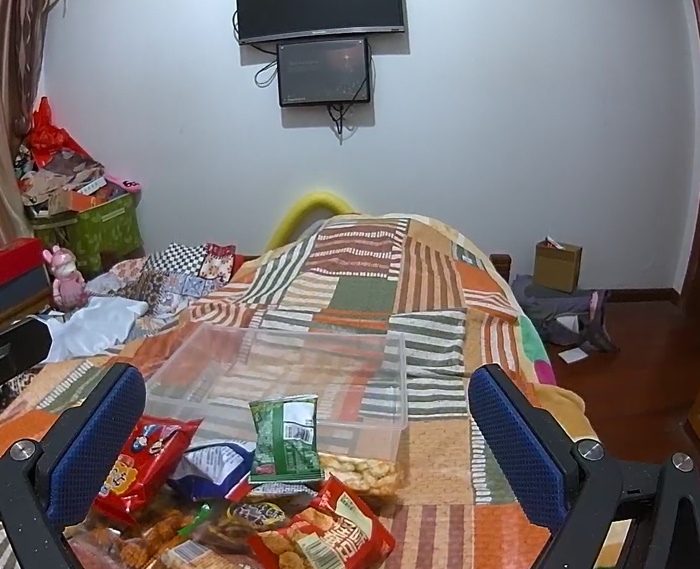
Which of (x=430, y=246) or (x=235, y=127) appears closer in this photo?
(x=430, y=246)

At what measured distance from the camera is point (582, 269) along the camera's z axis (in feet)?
5.852

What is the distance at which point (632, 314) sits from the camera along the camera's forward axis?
5.574ft

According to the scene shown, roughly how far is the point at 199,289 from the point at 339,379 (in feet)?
2.637

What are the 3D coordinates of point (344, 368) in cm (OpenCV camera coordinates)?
(-0.6, 10.9, 49.2)

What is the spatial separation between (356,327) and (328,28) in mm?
1374

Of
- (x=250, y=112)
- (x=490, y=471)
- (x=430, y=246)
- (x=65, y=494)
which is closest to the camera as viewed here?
(x=65, y=494)

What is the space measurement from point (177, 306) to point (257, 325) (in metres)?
0.642

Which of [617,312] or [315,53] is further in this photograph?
[617,312]

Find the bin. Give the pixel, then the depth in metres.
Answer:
[293, 379], 0.493 metres

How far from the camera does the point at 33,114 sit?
4.977 feet

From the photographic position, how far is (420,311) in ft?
2.088

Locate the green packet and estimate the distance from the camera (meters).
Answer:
(284, 440), 0.278 meters

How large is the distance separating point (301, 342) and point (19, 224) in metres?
1.769

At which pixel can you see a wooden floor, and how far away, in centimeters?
[628, 364], 134.8 centimeters

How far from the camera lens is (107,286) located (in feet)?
3.607

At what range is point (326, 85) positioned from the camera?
1.461 metres

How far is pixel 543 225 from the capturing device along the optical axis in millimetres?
1708

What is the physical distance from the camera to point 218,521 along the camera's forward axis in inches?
9.54

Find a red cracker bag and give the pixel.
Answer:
(322, 545)

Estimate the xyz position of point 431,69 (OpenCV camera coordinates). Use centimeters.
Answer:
(38.1, -92.4, 146.1)
